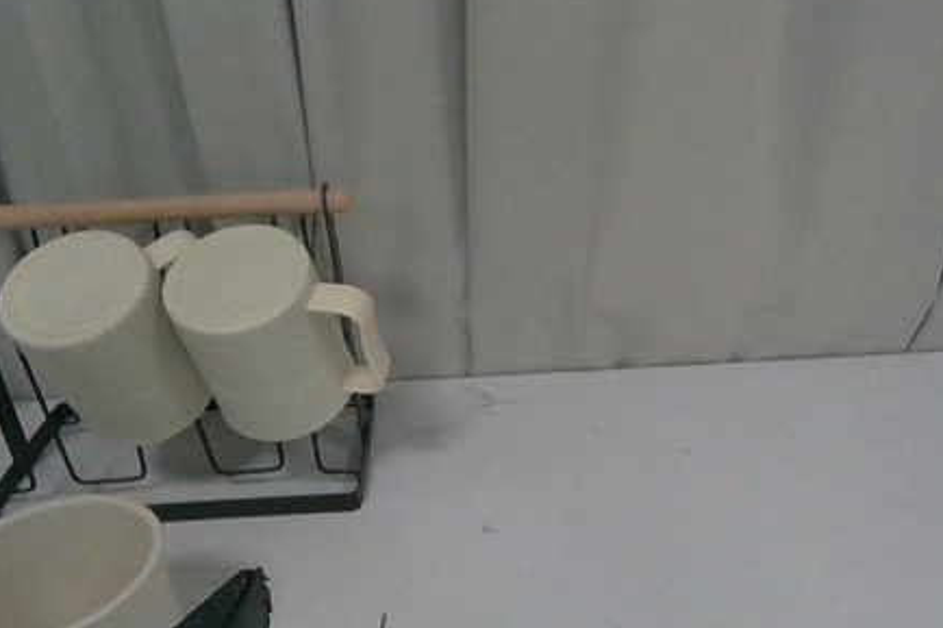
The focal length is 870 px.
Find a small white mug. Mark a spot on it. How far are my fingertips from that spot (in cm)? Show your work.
Where the fingertips would meet: at (585, 574), depth ≈ 10.0 cm
Small white mug: at (79, 305), depth ≈ 40.7 cm
Forward = object depth - fingertip depth = 40.7 - 10.0 = 30.7 cm
Right of the fingertips ≈ -21.5 cm
Down from the fingertips ≈ -5.8 cm
Total distance = sqrt(forward^2 + right^2 + down^2) = sqrt(30.7^2 + (-21.5)^2 + (-5.8)^2) = 37.9 cm
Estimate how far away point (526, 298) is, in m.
0.597
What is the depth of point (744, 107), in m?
0.526
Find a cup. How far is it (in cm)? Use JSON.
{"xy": [55, 596], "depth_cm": 39.1}
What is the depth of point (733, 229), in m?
0.578
